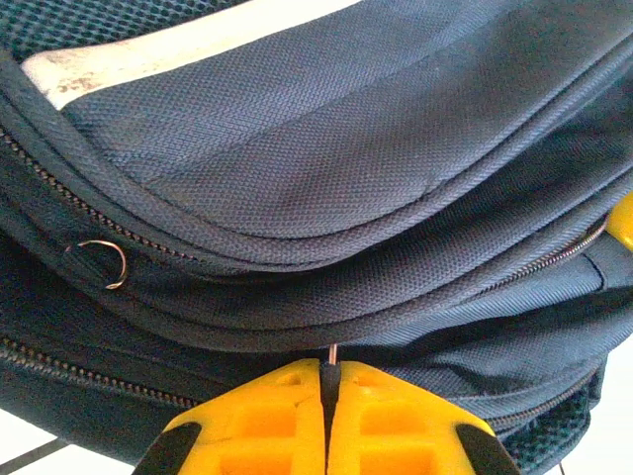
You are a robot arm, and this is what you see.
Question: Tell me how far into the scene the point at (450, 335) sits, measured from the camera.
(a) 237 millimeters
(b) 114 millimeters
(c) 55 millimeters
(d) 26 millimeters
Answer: (b)

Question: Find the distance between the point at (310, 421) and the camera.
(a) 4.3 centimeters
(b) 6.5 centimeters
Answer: (b)

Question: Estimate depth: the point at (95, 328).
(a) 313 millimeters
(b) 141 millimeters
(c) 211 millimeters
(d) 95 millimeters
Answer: (d)

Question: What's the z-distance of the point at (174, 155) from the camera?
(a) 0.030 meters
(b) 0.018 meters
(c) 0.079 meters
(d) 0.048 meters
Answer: (c)

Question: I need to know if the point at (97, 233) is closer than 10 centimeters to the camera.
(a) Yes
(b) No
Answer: (a)

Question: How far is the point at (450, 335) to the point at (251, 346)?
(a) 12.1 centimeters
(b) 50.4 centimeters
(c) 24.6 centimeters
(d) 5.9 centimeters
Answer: (d)

